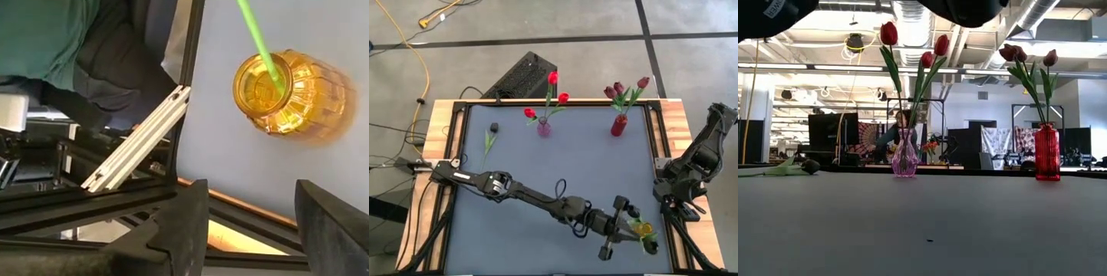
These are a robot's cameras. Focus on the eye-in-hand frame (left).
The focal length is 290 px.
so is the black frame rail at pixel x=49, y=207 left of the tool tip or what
yes

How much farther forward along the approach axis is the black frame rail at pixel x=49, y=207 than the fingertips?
94 millimetres

